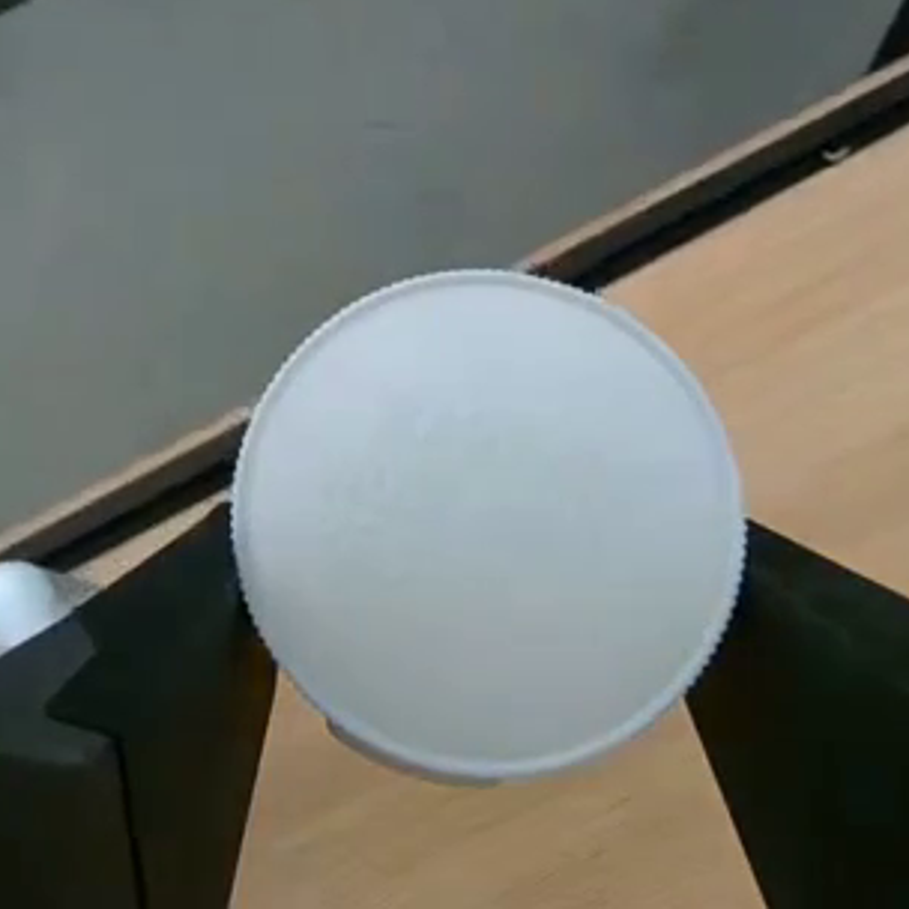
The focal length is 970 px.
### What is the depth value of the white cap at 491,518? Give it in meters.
0.082 m

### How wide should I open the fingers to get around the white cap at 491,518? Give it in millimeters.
43 mm

